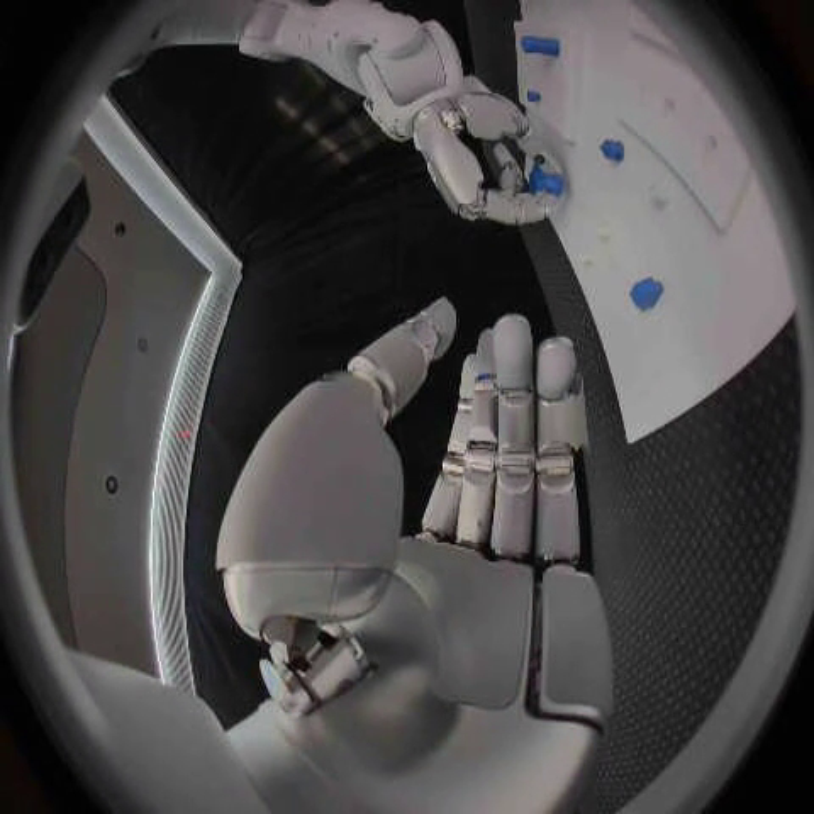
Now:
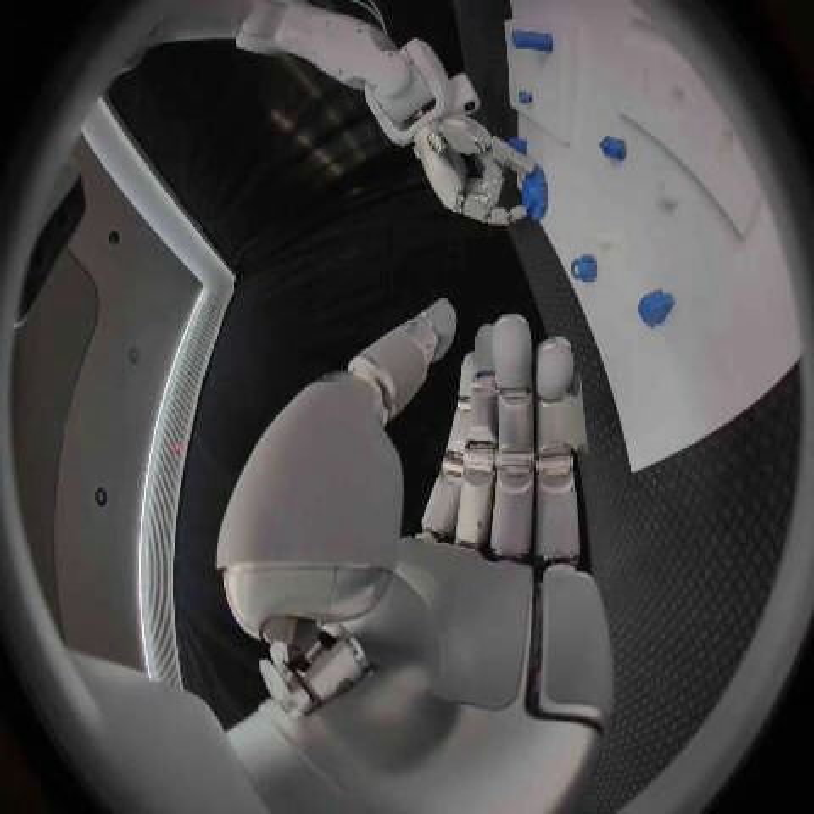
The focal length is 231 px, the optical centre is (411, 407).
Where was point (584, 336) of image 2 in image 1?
[586, 320]
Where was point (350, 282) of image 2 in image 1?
[357, 269]
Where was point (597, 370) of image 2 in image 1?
[597, 352]
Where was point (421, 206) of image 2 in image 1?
[428, 194]
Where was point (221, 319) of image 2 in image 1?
[229, 305]
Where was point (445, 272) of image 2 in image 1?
[452, 259]
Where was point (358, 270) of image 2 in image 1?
[366, 257]
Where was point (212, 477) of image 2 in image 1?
[221, 462]
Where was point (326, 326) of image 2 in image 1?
[334, 312]
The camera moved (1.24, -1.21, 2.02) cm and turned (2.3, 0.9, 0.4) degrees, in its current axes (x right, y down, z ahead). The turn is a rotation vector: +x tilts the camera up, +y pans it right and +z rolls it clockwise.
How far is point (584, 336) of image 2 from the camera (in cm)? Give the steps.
In image 1: (586, 320)
Lens distortion: too large to triangulate
Depth by eye ≈ 21.1 cm
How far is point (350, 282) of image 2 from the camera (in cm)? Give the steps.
In image 1: (357, 269)
Lens distortion: too large to triangulate
Depth by eye ≈ 95.4 cm
